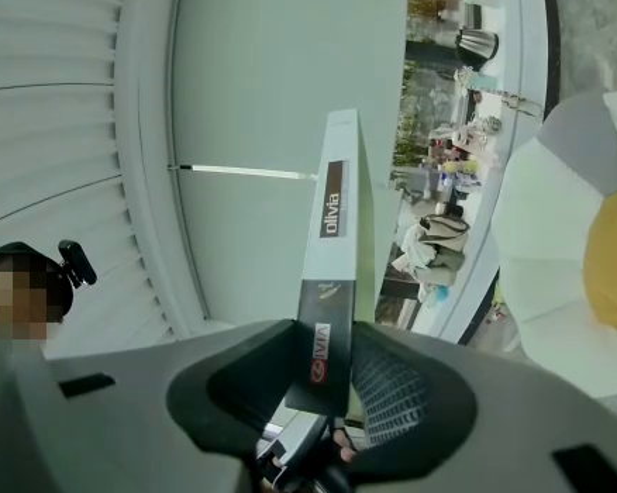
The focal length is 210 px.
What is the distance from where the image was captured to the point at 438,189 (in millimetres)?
1425

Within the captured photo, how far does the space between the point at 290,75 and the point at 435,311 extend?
1.799m

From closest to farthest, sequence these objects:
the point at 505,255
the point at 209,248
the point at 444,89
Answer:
1. the point at 505,255
2. the point at 444,89
3. the point at 209,248

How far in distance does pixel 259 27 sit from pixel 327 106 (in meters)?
0.694

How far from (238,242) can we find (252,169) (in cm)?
62.8

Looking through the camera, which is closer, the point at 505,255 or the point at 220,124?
the point at 505,255

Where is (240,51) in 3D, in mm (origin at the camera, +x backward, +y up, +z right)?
(-996, 1214, -466)

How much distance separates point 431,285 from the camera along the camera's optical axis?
4.297 feet

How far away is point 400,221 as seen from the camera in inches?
61.88

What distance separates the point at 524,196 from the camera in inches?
21.21

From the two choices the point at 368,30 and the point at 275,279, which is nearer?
the point at 368,30

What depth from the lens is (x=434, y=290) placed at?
1.277 metres

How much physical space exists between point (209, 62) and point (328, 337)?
175.2 centimetres

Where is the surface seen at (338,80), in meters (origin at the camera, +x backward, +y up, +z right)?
(-0.962, 0.917, 0.155)

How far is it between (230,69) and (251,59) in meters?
0.167

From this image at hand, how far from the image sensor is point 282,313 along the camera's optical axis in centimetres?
197.0

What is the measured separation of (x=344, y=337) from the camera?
10.6 centimetres

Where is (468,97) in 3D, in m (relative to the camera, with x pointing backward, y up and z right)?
(-0.858, 0.855, 0.933)

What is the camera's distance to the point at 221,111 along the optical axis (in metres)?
1.229

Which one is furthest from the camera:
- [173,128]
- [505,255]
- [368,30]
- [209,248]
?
[209,248]

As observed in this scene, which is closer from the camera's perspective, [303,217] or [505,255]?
[505,255]

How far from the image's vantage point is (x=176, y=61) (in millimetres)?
1112

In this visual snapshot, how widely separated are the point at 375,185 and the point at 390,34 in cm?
87.8
